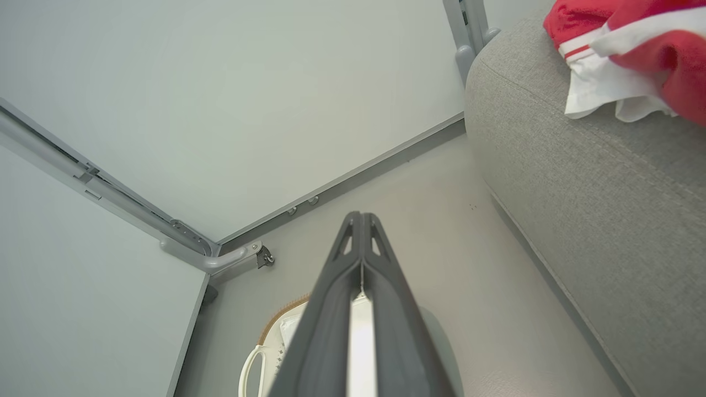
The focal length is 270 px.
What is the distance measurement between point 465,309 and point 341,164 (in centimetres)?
48.7

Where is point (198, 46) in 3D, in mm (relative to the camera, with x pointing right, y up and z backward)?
(-325, 320, -561)

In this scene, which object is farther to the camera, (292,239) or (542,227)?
(292,239)

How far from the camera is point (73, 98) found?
0.591 metres

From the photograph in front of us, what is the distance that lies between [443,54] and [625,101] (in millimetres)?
503

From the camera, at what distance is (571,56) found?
21.3 centimetres

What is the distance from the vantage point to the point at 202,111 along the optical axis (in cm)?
65.2

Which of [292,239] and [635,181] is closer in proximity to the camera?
[635,181]

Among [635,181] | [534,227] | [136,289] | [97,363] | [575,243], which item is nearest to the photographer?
[635,181]

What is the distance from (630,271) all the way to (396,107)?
0.581m

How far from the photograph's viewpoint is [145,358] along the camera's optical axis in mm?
598

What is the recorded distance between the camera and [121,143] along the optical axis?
68.0cm

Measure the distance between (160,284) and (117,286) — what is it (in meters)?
0.103

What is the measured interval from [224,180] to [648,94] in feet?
2.753

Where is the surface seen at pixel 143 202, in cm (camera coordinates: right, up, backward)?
(-62.8, -1.4, -79.9)

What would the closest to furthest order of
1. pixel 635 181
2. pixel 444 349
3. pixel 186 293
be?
pixel 635 181 < pixel 444 349 < pixel 186 293

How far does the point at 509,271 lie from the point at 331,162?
511mm

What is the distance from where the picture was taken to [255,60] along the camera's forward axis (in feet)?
1.945

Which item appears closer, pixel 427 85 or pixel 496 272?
pixel 496 272

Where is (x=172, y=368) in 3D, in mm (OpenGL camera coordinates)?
(-438, -416, -638)

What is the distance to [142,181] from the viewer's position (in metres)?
0.761

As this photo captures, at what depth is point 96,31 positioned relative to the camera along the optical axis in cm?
51.5

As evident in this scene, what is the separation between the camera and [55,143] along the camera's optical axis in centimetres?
63.6
